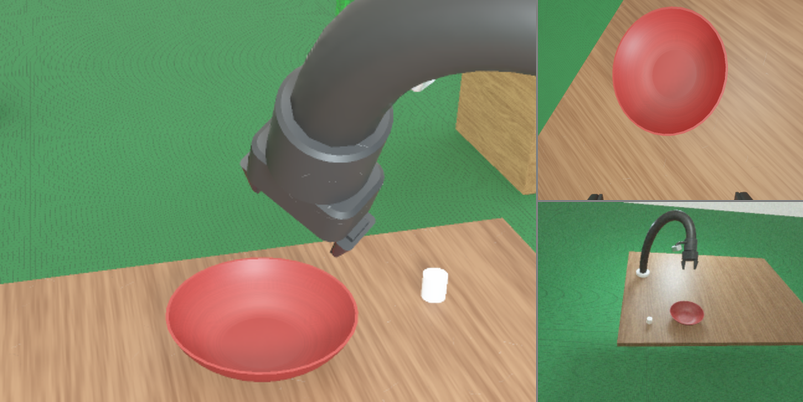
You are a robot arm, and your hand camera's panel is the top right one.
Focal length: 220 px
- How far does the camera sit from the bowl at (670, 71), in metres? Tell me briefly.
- The camera is separated from the bowl at (670, 71) by 0.364 metres.
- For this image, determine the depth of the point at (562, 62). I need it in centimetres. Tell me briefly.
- In this image, the depth of the point at (562, 62) is roughly 141.6 centimetres.
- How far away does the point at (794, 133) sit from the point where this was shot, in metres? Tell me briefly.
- The range from the camera to the point at (794, 133) is 0.295 metres.
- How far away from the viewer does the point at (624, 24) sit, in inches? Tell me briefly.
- The point at (624, 24) sits 16.0 inches from the camera.
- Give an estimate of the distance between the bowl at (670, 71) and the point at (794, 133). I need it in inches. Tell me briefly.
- The bowl at (670, 71) and the point at (794, 133) are 7.9 inches apart.
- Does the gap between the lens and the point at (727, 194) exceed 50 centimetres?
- nope
